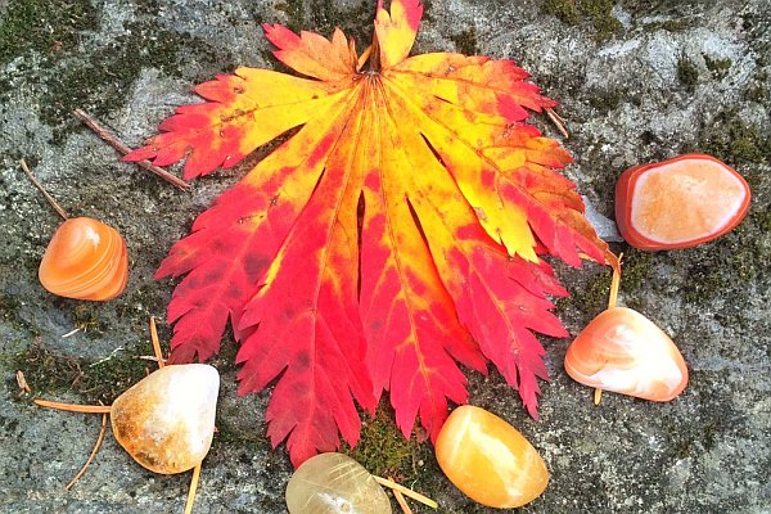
please estimate depth for the dry branch piece at pixel (127, 149)
a. 10.2 inches b. 25.3 inches c. 6.5 inches d. 16.1 inches
a
So how far away from us is the pale yellow translucent stone at pixel (490, 459) in this picture?
a. 19.7 inches b. 10.1 inches c. 5.2 inches d. 2.7 inches
b
I'd like the distance from the camera to the orange banded agate stone at pixel (680, 202).
a. 10.2 inches b. 45.1 inches c. 27.5 inches d. 16.7 inches
a
Need depth of the thin brown stick at pixel (612, 302) from the camera.
a. 7.2 inches b. 15.9 inches c. 4.8 inches d. 10.7 inches
d
